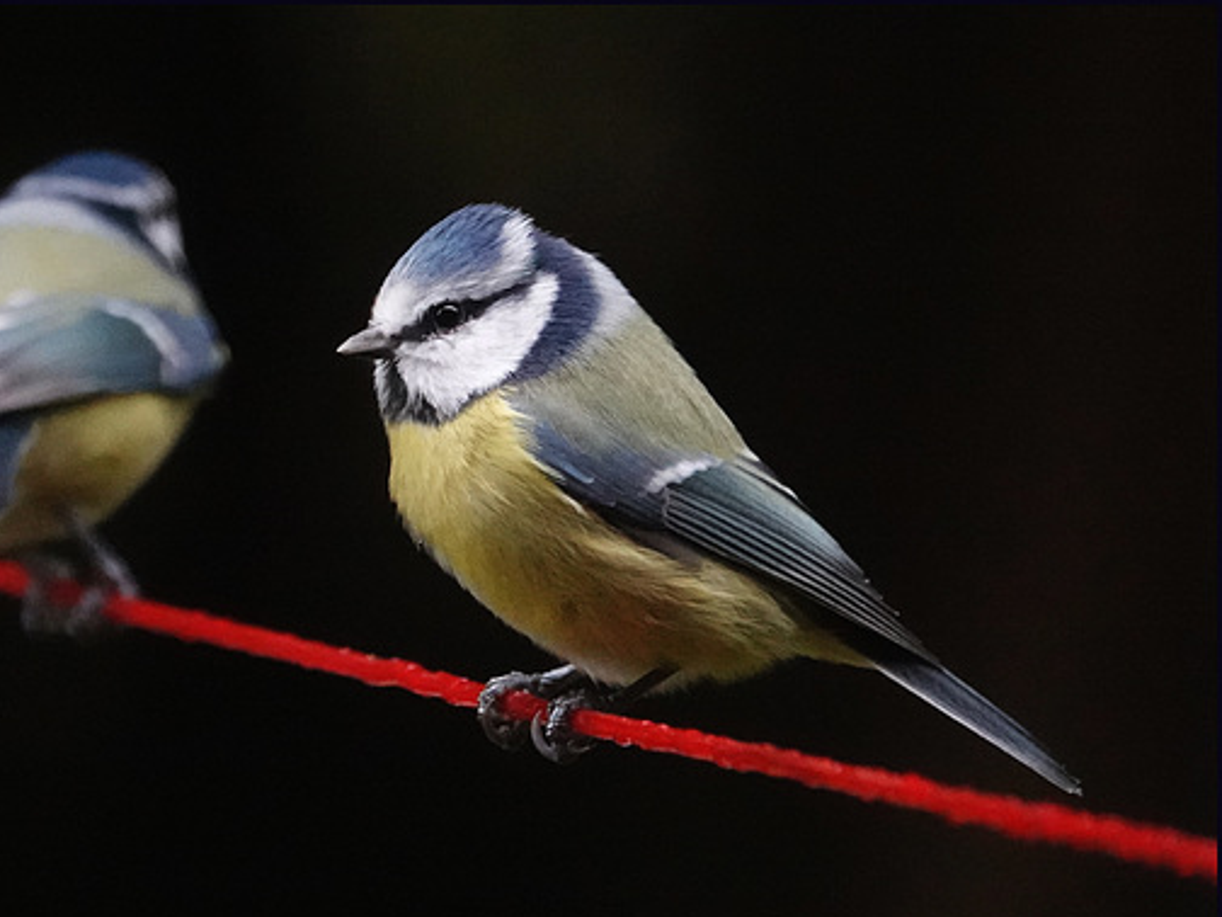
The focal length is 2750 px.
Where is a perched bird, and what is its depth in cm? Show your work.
Location: (609, 488)
Edge pixels: (384, 285), (1075, 787)
Size in pixels = √((1075 - 384)² + (787 - 285)²) = 854 px
True size ≈ 10.8 cm
Distance = focal length · true size / size in pixels = 2750 · 10.8 / 854 = 34.8 cm
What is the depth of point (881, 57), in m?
0.498
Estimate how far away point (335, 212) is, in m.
0.449
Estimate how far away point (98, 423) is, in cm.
46.1
